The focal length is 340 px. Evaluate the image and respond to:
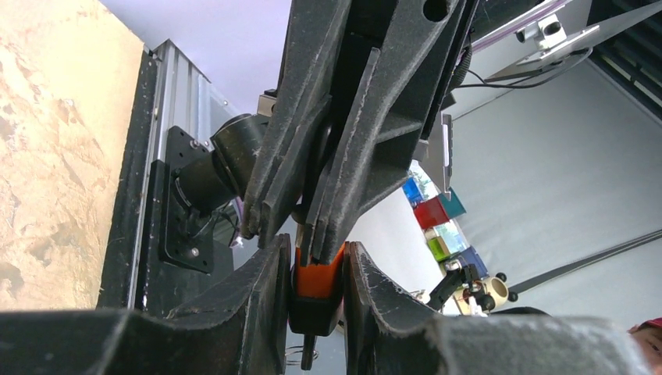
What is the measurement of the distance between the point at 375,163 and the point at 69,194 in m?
0.283

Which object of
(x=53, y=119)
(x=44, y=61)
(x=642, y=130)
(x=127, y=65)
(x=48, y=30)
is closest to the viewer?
(x=53, y=119)

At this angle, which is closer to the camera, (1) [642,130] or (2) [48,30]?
(2) [48,30]

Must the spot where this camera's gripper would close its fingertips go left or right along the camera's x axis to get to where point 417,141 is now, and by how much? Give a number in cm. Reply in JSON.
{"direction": "right", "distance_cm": 4.1}

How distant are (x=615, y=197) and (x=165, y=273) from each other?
3242 millimetres

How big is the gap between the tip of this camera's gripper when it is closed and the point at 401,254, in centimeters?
250.7

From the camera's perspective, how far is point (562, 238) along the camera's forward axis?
2.574 metres

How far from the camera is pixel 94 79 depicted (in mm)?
365

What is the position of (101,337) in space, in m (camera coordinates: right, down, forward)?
(-0.022, 0.014, 0.031)

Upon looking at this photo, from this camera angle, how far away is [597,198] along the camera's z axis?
2.605m

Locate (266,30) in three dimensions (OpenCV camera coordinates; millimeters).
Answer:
(-120, -275, 576)

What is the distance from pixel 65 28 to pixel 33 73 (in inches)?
3.73

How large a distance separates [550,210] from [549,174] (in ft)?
1.045

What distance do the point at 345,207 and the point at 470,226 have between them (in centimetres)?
296.1

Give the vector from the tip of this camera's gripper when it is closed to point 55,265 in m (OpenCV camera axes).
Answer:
(-0.200, 0.031, 0.097)

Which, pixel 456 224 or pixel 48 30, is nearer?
pixel 48 30

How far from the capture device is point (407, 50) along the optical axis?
94 mm

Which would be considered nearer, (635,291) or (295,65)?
(295,65)

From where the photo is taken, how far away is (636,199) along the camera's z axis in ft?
8.298

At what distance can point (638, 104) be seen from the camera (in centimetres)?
279.5

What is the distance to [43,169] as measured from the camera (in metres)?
0.269

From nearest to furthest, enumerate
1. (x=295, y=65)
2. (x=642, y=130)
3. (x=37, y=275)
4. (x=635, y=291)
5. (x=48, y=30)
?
(x=295, y=65)
(x=37, y=275)
(x=48, y=30)
(x=635, y=291)
(x=642, y=130)

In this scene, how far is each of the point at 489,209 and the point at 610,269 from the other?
914mm

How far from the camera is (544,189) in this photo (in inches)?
108.22

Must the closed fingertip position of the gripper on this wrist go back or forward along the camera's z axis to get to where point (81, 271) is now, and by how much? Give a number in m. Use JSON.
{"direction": "forward", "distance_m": 0.112}

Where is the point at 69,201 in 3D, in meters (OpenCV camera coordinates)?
(-0.222, 0.010, 0.277)

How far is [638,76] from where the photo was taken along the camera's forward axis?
8.935 ft
